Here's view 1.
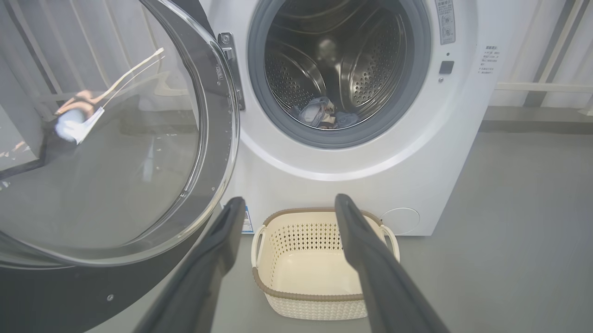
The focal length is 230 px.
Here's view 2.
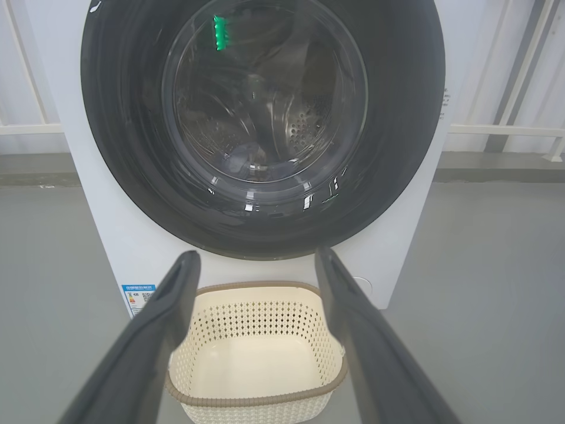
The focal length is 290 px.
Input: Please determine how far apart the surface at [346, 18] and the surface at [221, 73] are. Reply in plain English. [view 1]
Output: About 19.3 in.
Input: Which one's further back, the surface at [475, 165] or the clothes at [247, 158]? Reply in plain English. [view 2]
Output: It's the surface at [475, 165].
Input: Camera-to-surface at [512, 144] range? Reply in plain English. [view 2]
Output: The depth is 56.3 in.
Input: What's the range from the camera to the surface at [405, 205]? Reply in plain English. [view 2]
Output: The depth is 20.8 in.
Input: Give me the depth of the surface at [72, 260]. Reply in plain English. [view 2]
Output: About 31.2 in from the camera.
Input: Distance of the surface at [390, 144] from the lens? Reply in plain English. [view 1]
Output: 19.3 in, roughly.
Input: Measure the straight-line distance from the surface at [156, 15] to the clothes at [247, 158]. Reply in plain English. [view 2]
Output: It comes to 9.1 in.
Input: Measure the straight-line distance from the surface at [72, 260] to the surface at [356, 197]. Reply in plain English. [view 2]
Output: I get 32.0 in.
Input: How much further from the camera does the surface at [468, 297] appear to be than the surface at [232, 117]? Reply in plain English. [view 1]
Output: 7.1 in more distance.
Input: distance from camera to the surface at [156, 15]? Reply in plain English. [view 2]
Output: The camera is 12.8 in from the surface at [156, 15].
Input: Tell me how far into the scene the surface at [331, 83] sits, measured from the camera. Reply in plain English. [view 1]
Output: Looks like 28.8 in.
